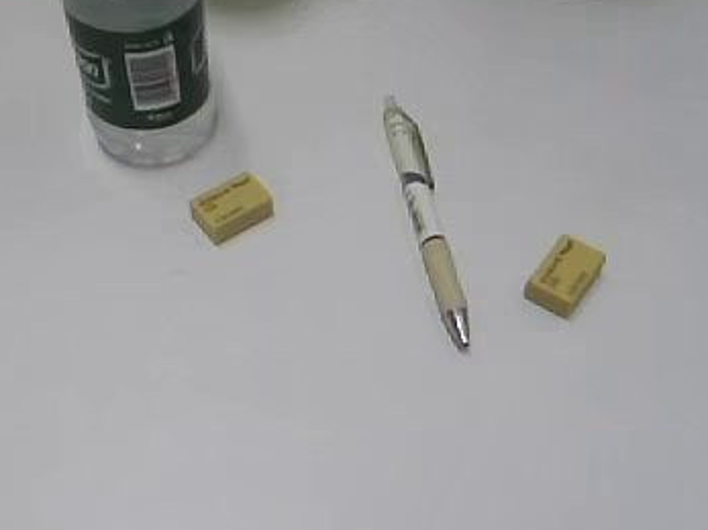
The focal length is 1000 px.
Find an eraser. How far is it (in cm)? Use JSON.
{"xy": [566, 276], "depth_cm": 41.5}
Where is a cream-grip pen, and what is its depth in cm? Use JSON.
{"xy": [402, 131], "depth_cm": 46.8}
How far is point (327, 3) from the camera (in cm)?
53.6
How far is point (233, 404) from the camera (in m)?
0.39
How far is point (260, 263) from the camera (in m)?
0.43
